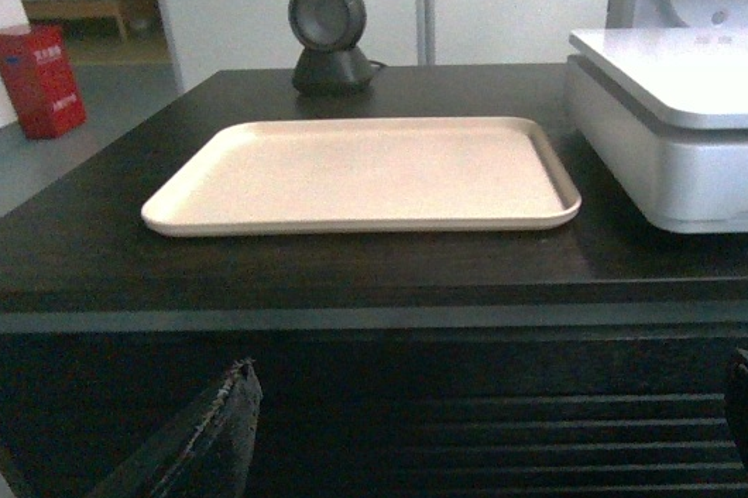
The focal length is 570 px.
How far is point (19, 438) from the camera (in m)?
0.38
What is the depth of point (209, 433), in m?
0.08
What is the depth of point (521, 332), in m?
0.34
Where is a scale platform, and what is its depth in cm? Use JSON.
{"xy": [726, 130], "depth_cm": 31.5}
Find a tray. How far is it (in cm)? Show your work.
Pixel: (402, 172)
Endpoints: (170, 180), (565, 171)
Span in the image = sqrt((565 - 170)^2 + (180 - 171)^2) = 395 px
Physical span: about 30.5 cm
Depth = focal length * physical span / span in the image = 570 * 30.5 / 395 = 44.0 cm
